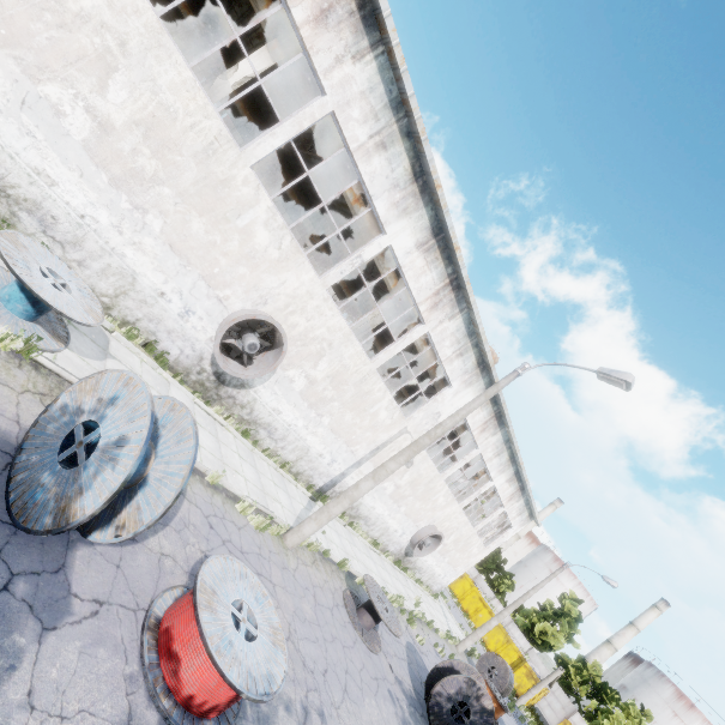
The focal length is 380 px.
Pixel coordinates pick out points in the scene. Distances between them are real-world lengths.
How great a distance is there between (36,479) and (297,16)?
1049cm

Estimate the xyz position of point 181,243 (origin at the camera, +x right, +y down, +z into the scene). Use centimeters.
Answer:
(-475, -311, 1010)

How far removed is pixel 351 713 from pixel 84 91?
1440 cm

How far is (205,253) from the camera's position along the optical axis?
10461 mm

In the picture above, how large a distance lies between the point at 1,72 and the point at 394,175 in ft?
29.3

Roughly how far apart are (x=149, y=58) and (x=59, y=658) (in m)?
10.5

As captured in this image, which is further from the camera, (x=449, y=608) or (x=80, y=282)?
(x=449, y=608)

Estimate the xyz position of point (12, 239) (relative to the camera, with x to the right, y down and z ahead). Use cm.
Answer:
(-614, -216, 672)

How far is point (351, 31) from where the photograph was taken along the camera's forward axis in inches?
371

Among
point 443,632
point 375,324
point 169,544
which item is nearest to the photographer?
point 169,544

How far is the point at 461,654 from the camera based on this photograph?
24.1m

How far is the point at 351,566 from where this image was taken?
15.4 m

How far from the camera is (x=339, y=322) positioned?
13385 millimetres

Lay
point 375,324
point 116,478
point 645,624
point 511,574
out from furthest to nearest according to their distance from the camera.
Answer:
point 645,624 > point 511,574 > point 375,324 > point 116,478

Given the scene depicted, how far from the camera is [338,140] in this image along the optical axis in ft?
53.5

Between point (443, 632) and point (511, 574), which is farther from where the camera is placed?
point (511, 574)

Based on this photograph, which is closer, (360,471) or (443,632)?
(360,471)

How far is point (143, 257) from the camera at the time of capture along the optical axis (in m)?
9.87

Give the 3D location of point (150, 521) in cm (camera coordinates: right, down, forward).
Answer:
(-268, 201, 477)

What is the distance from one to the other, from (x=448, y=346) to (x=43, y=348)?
13280 mm

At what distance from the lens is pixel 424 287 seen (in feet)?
46.5

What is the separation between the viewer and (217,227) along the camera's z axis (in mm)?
10267

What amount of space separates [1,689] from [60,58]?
10244 millimetres
